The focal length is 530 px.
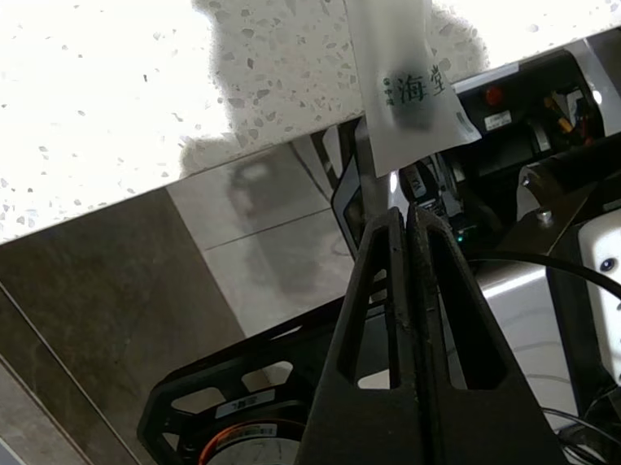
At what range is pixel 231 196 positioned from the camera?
115.9 centimetres

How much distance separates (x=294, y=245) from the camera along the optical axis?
123.2 cm

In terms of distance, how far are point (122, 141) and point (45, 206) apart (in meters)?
0.041

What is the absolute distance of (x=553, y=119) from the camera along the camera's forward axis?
86.8 cm

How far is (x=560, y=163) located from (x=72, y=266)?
0.621 metres

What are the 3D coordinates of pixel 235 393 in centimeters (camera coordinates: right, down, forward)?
(-4.7, 10.3, 34.0)

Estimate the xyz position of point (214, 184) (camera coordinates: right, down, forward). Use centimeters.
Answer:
(-19.9, -10.1, 114.2)

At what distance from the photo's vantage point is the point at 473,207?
88.7 centimetres

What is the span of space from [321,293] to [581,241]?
1007 millimetres

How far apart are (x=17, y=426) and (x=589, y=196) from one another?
61.8 cm

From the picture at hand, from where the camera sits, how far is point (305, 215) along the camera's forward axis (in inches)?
47.01

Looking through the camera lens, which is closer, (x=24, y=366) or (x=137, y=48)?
(x=137, y=48)

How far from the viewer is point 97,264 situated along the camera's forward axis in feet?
2.611

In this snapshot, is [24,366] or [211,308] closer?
[24,366]

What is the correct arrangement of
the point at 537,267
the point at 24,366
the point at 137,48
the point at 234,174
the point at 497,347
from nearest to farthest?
the point at 497,347, the point at 137,48, the point at 537,267, the point at 24,366, the point at 234,174

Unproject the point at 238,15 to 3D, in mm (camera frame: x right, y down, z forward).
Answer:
(-23, -72, 181)

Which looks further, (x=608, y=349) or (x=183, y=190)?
(x=183, y=190)

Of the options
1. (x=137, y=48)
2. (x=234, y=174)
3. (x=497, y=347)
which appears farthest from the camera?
(x=234, y=174)

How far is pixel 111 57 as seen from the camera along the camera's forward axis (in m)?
0.187

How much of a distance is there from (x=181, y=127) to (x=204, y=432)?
0.724 ft

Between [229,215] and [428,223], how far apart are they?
1.079 meters

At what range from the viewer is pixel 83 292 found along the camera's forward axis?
74.3 cm

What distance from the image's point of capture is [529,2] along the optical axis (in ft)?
0.583
